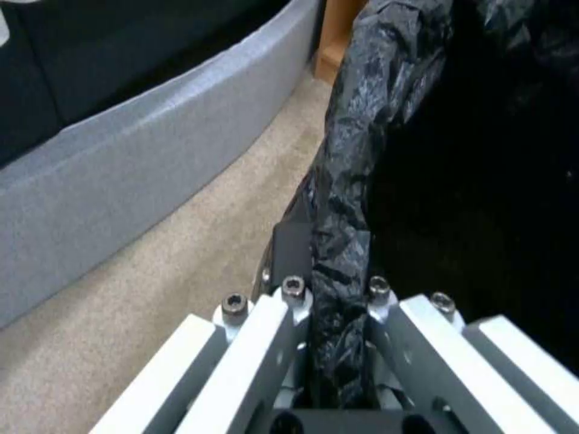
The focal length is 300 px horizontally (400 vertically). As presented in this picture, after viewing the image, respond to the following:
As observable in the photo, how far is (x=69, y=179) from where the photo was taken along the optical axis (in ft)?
1.310

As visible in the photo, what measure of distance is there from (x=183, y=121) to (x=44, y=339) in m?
0.326

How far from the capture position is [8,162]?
0.353m

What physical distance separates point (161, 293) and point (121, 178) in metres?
0.155

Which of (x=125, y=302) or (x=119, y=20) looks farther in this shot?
(x=125, y=302)

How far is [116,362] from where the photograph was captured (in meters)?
0.434

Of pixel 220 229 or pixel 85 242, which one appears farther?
pixel 220 229

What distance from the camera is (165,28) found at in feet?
1.457

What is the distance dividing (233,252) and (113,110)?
0.261 metres

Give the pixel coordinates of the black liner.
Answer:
(344, 254)

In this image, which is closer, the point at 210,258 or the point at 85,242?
the point at 85,242

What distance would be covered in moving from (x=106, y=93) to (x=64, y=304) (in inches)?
10.24

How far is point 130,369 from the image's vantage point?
17.05 inches

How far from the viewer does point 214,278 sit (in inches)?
20.65

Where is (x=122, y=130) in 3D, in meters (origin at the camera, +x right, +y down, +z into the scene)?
(-0.246, -0.096, 0.432)

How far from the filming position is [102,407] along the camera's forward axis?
40.2cm

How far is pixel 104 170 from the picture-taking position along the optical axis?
17.04 inches

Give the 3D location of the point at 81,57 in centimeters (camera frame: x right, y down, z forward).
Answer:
(-26.6, -15.3, 37.2)
